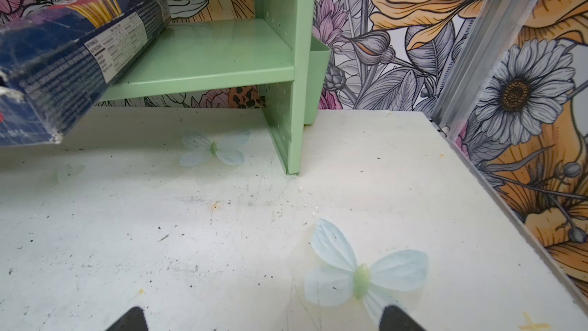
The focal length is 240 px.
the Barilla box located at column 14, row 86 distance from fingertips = 5.6in
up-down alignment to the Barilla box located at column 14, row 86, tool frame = up 3.0in
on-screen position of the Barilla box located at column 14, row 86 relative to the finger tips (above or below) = above
